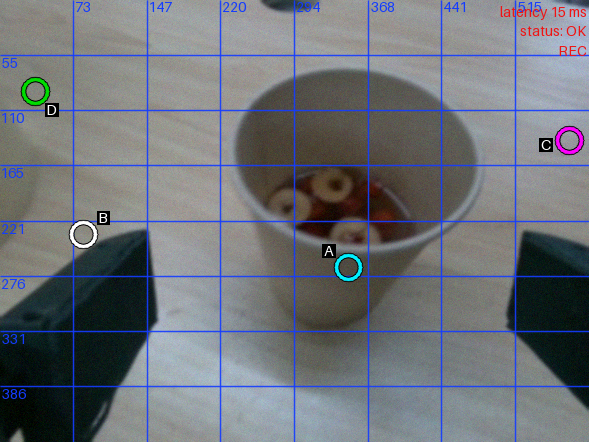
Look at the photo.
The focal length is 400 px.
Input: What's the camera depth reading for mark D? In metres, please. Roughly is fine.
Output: 0.25 m.
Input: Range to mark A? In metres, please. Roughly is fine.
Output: 0.12 m.
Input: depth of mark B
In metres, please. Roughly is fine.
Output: 0.19 m.
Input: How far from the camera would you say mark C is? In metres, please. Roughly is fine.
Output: 0.24 m.
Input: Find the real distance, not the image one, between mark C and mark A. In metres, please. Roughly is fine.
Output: 0.20 m.
